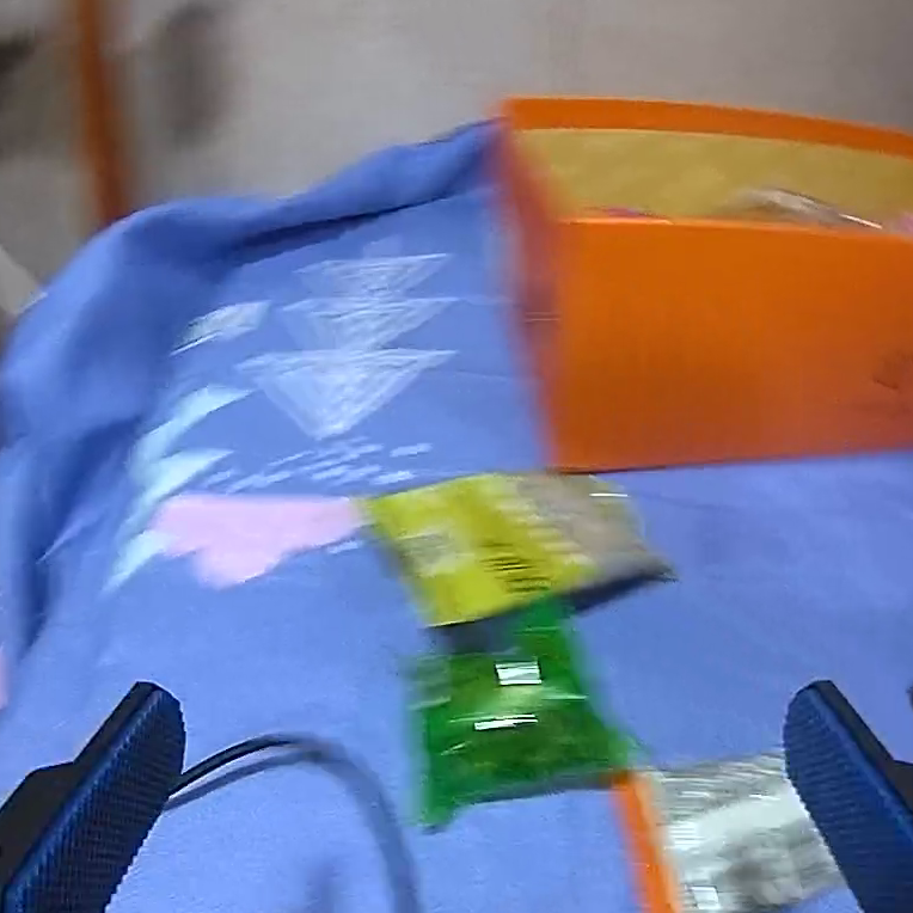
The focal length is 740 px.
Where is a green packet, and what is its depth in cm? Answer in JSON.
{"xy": [509, 721], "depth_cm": 20.2}
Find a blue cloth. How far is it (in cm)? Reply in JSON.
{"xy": [225, 369], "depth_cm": 38.8}
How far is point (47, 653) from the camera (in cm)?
29.1
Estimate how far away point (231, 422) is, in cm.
35.2
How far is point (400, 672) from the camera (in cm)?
24.7
